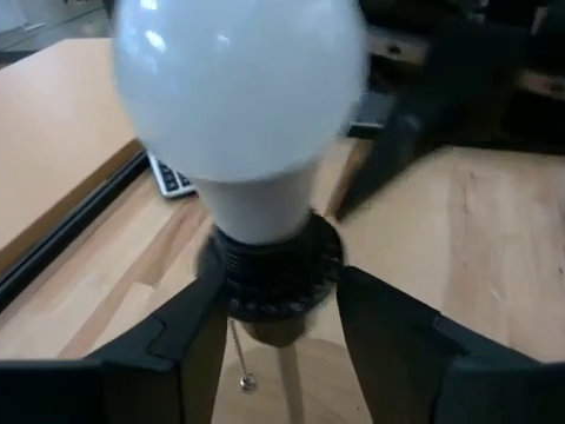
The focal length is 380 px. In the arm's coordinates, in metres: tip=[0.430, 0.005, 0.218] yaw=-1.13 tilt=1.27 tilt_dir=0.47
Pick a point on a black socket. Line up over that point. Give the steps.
Black socket: at (276, 265)
Where the gripper would land: (284, 281)
Gap right in the image ≈ -0.002 m
Gap up in the image ≈ -0.001 m
Image right, in the arm's axes = (cos(yaw), sin(yaw)) = (cos(-1.13), sin(-1.13)) = (0.427, -0.904)
Image up, in the arm's axes = (-sin(yaw), cos(yaw)) = (0.904, 0.427)
Move = gap right × image right + gap up × image up = -0.002 × (0.427, -0.904) + (-0.001) × (0.904, 0.427) = (-0.002, 0.001) m
New position = tip + move = (0.430, 0.005) + (-0.002, 0.001) = (0.428, 0.006) m
Length of the move = √((-0.002)² + 0.001²) = 0.002 m
Lined up to begin with (within 0.02 m)? 0.002 < 0.02, so yes
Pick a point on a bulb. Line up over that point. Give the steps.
Bulb: at (234, 95)
Where the gripper would land: (284, 281)
Gap right in the image ≈ -0.006 m
Gap up in the image ≈ -0.008 m, after correcting for the viewing angle (in raw pixels, the point is above the landing spot)
Image right, in the arm's axes = (cos(yaw), sin(yaw)) = (cos(-1.13), sin(-1.13)) = (0.427, -0.904)
Image up, in the arm's axes = (-sin(yaw), cos(yaw)) = (0.904, 0.427)
Move = gap right × image right + gap up × image up = -0.006 × (0.427, -0.904) + (-0.008) × (0.904, 0.427) = (-0.010, 0.002) m
New position = tip + move = (0.430, 0.005) + (-0.010, 0.002) = (0.420, 0.007) m
Length of the move = √((-0.010)² + 0.002²) = 0.010 m
Lined up to begin with (within 0.02 m)? 0.010 < 0.02, so yes
